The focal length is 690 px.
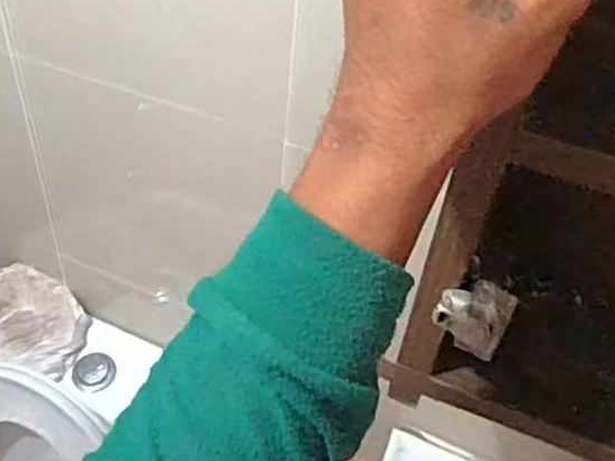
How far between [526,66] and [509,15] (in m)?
0.020

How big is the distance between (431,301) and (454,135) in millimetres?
197

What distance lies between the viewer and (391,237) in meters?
0.244

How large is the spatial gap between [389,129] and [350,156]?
0.061ft

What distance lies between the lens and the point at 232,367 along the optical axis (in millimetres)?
245

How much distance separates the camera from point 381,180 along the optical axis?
24.1 centimetres

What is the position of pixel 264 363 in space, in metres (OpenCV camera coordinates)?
(-0.015, 0.045, 0.240)

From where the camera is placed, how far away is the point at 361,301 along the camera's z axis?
0.243m

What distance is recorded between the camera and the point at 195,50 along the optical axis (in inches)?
31.86

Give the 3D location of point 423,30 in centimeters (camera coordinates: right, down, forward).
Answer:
(3.8, -6.7, 22.7)

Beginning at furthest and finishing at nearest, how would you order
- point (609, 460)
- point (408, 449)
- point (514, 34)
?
1. point (408, 449)
2. point (609, 460)
3. point (514, 34)

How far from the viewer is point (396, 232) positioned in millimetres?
244

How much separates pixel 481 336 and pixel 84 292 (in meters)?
0.626

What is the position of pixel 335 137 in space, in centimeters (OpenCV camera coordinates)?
(1.0, -3.5, 25.6)

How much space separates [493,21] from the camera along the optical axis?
8.82 inches

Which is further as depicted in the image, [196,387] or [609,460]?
[609,460]

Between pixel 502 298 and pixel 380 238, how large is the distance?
0.181m

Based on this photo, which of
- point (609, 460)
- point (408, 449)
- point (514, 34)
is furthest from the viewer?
point (408, 449)

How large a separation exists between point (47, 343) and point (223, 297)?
2.248 feet

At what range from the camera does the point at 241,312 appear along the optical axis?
9.72 inches

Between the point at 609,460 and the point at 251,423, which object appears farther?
the point at 609,460

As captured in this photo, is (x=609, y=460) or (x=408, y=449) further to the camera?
(x=408, y=449)

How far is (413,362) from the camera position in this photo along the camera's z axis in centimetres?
47.4
